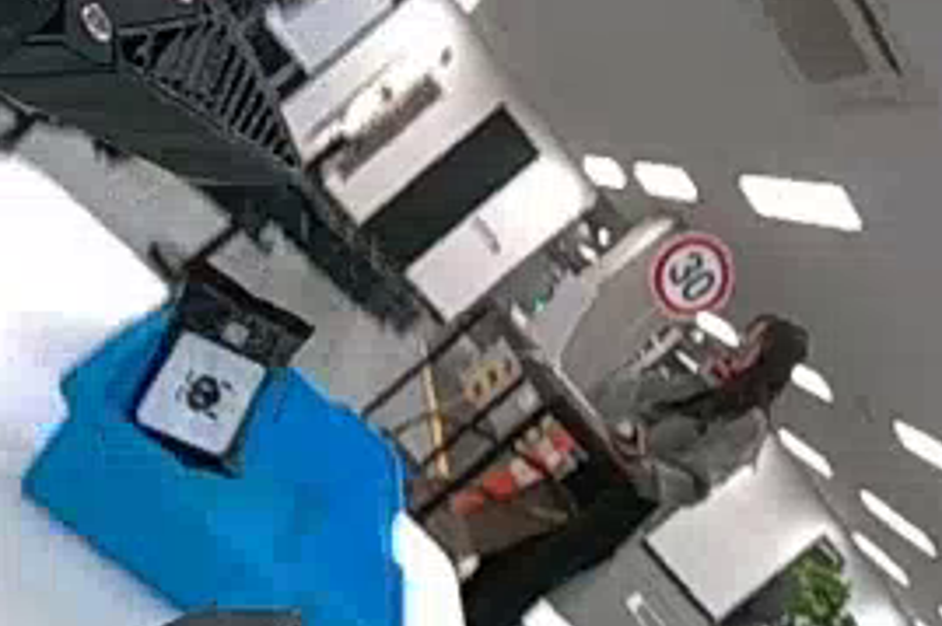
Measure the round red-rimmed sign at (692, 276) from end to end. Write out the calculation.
Physical size ≈ 43.8 cm
Edge pixels: (653, 276), (733, 276)
Size in pixels = 733 - 653 = 80 px
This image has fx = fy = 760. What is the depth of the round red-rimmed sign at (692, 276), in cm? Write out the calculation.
Depth = focal length × physical size / size in pixels = 760 × 43.8 / 80 = 416.1 cm
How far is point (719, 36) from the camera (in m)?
3.858
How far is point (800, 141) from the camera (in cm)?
390.2
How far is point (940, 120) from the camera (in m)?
2.910
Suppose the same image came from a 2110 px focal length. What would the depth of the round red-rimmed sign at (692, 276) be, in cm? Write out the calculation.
Depth = focal length × physical size / size in pixels = 2110 × 43.8 / 80 = 1155.2 cm
